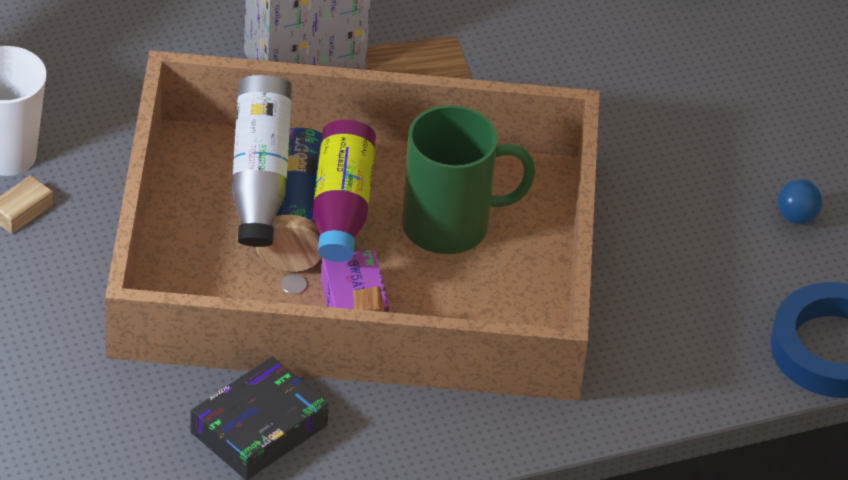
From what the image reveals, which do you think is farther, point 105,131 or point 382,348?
point 105,131

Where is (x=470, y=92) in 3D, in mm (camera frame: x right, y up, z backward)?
(41, 130, -3057)

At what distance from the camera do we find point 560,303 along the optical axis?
298.0 centimetres

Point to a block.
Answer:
(24,203)

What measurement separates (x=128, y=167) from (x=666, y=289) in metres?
0.489

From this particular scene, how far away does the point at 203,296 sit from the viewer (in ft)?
9.394

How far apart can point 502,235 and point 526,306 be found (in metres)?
0.086

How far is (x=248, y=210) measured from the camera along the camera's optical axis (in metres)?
2.924

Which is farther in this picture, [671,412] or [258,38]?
[258,38]

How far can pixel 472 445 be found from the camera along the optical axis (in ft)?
9.408

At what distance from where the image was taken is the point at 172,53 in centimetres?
306.2

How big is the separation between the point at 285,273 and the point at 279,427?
0.199 meters

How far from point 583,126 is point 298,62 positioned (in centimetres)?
27.6

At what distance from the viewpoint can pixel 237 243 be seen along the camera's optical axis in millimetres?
3007

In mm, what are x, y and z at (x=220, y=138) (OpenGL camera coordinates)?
(-182, 91, -3094)

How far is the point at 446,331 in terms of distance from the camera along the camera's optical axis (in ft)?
9.374

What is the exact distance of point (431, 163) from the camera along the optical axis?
115.68 inches

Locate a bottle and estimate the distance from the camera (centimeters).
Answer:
(343, 186), 293.1 centimeters
